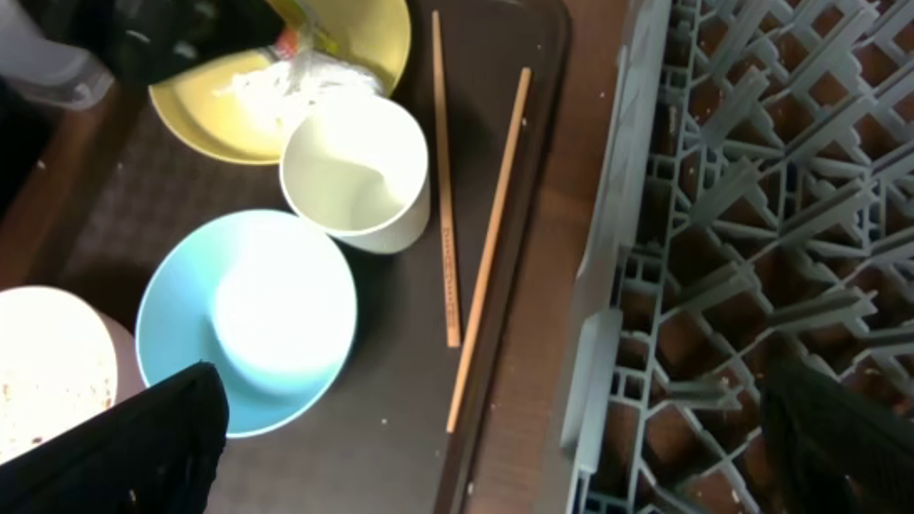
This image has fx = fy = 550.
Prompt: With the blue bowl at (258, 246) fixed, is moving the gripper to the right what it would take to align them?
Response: no

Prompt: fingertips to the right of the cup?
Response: yes

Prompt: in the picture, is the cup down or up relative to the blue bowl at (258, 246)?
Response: up

